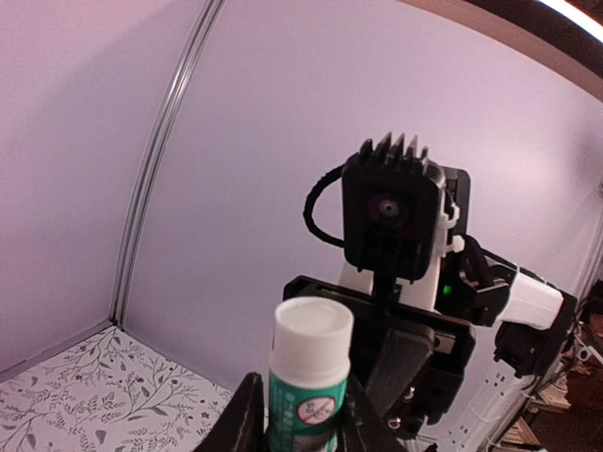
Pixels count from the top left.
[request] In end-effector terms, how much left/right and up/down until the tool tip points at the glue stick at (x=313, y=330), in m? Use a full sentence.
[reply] Lining the jaws up with the glue stick requires a translation of 0.003 m right and 0.038 m up.
